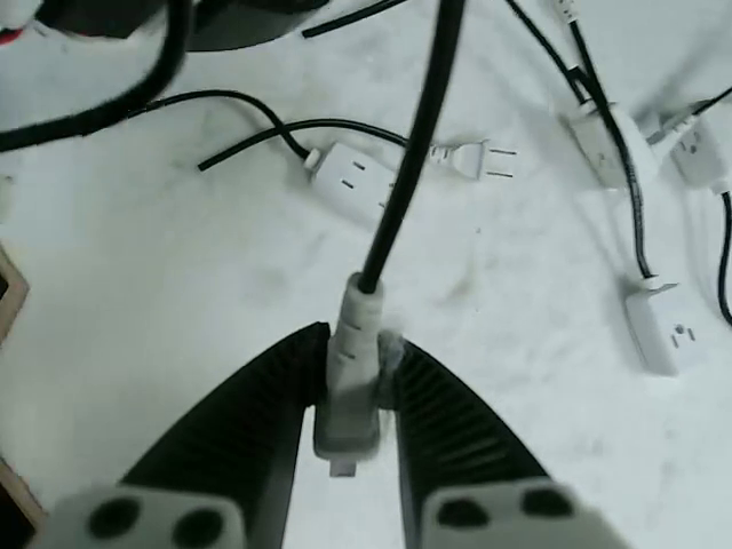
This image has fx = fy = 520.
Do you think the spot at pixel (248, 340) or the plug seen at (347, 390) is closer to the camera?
The plug seen at (347, 390).
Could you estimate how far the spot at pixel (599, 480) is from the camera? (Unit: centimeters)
28.6 centimeters.
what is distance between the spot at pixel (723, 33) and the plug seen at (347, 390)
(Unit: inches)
16.1 inches.
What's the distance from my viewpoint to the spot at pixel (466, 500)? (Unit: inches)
3.1 inches.
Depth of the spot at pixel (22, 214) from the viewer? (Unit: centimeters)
25.0 centimeters.
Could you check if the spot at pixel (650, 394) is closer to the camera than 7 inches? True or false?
False.
